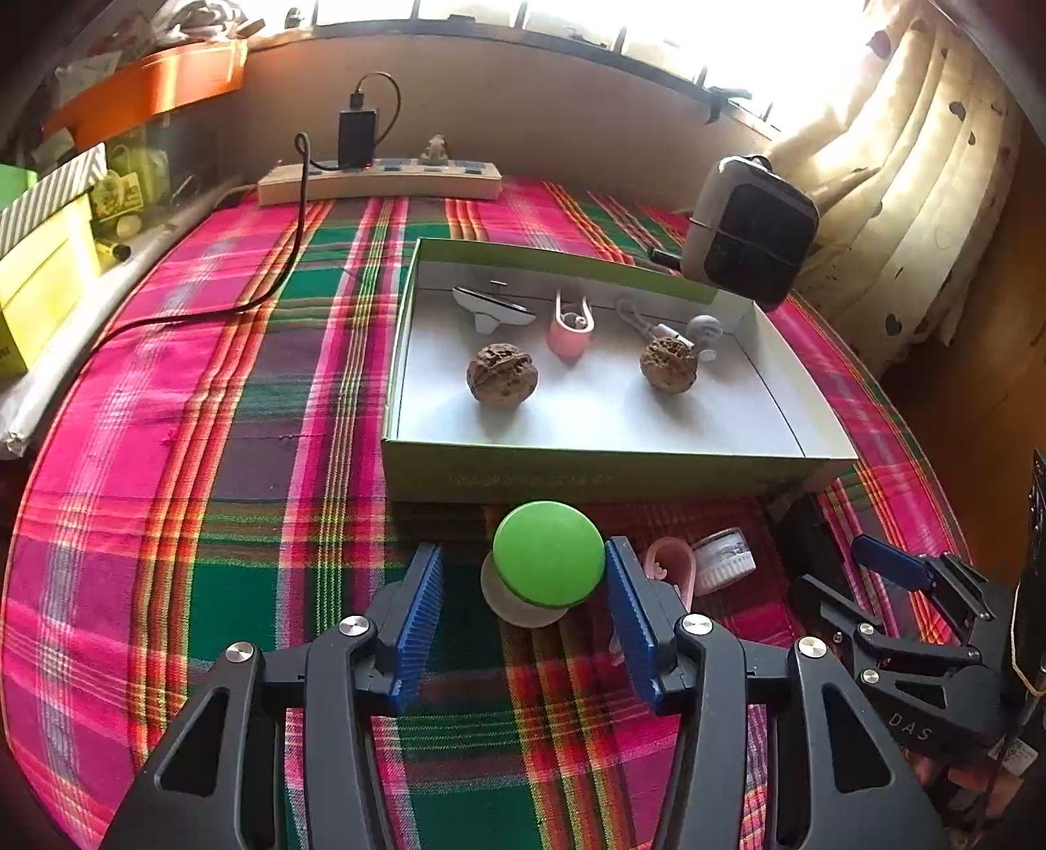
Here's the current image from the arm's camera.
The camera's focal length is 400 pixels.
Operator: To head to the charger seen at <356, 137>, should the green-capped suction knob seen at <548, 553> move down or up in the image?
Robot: up
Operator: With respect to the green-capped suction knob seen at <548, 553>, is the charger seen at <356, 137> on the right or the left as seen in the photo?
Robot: left
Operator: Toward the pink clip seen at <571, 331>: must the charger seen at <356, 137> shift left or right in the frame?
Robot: right
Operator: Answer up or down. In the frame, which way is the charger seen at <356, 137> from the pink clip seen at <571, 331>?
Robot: up
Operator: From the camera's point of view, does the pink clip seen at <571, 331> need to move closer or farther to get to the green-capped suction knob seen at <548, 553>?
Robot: closer
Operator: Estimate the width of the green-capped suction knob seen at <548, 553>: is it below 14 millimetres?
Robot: no
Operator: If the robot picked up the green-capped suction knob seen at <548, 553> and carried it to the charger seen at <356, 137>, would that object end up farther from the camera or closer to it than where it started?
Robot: farther
